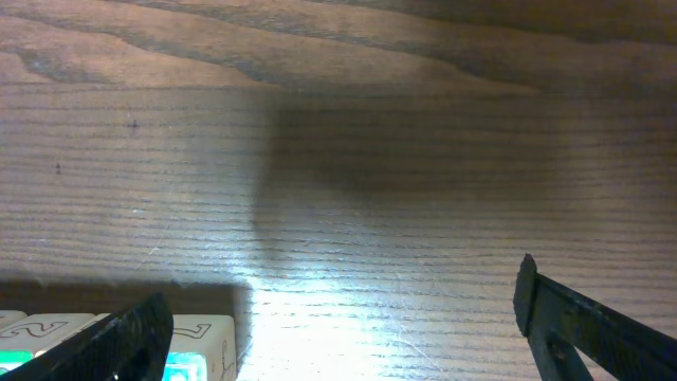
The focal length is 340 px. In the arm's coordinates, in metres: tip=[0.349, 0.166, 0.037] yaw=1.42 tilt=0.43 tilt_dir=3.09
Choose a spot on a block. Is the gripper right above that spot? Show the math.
Block: at (201, 359)
Spot straight below the gripper: (340, 273)
Gap right in the image ≈ -0.047 m
Gap up in the image ≈ -0.024 m
Image right, in the arm's axes = (cos(yaw), sin(yaw)) = (cos(1.42), sin(1.42)) = (0.150, 0.989)
Image up, in the arm's axes = (-sin(yaw), cos(yaw)) = (-0.989, 0.150)
Move = gap right × image right + gap up × image up = -0.047 × (0.150, 0.989) + (-0.024) × (-0.989, 0.150) = (0.017, -0.050) m
Goal = tip + move = (0.349, 0.166) + (0.017, -0.050) = (0.366, 0.116) m
Distance to move = √(0.017² + (-0.050)²) = 0.053 m
Lined up (within 0.02 m)? 0.053 ≥ 0.02, so no
